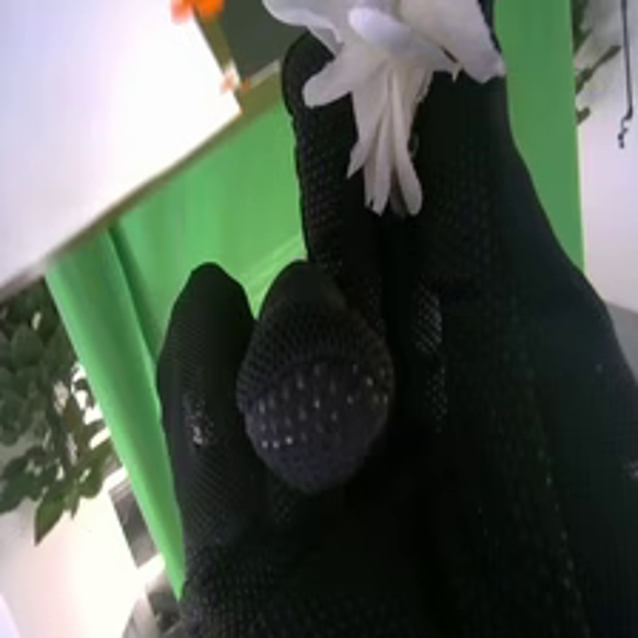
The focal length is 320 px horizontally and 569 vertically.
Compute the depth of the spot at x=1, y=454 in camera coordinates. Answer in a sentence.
The photo places the spot at x=1, y=454 at a depth of 83.0 in.

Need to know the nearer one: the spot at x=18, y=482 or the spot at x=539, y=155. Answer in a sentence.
Between the spot at x=18, y=482 and the spot at x=539, y=155, the one closer to the camera is the spot at x=539, y=155.

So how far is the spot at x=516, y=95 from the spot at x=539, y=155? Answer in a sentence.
Between the spot at x=516, y=95 and the spot at x=539, y=155, the distance is 5.3 in.

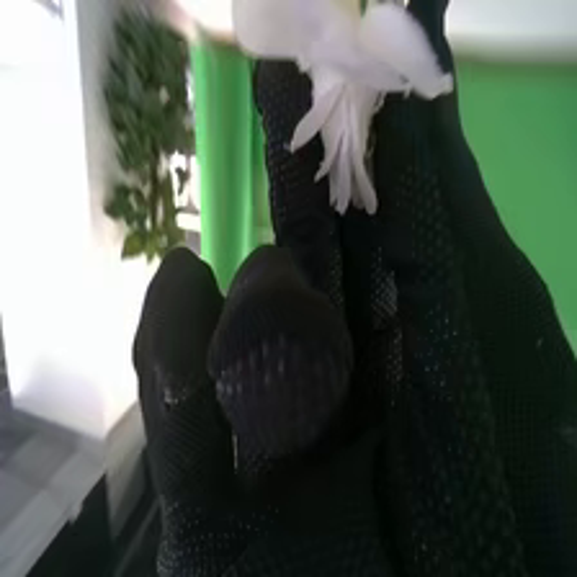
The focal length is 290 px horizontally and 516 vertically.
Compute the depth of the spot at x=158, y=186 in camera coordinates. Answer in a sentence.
The photo places the spot at x=158, y=186 at a depth of 101.8 in.

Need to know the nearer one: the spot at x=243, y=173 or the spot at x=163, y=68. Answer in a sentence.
Between the spot at x=243, y=173 and the spot at x=163, y=68, the one closer to the camera is the spot at x=243, y=173.

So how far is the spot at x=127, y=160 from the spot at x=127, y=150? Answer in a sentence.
Between the spot at x=127, y=160 and the spot at x=127, y=150, the distance is 1.9 in.

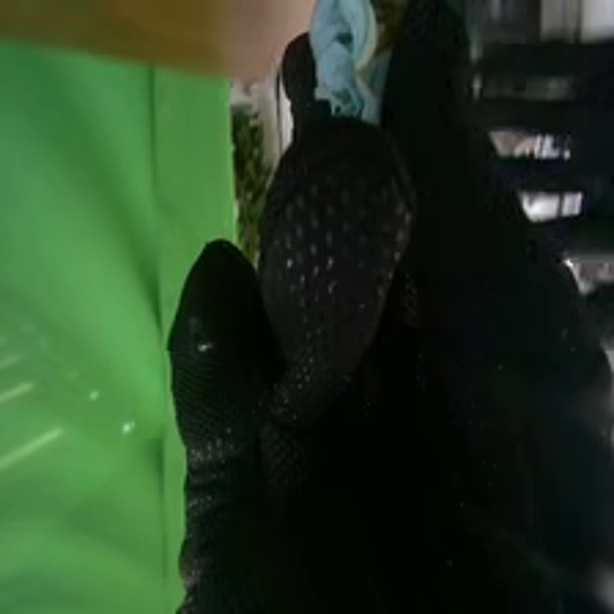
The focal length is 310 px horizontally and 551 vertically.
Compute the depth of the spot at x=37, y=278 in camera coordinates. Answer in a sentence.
The photo places the spot at x=37, y=278 at a depth of 34.0 in.

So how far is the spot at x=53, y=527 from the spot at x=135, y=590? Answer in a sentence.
Between the spot at x=53, y=527 and the spot at x=135, y=590, the distance is 12.1 in.

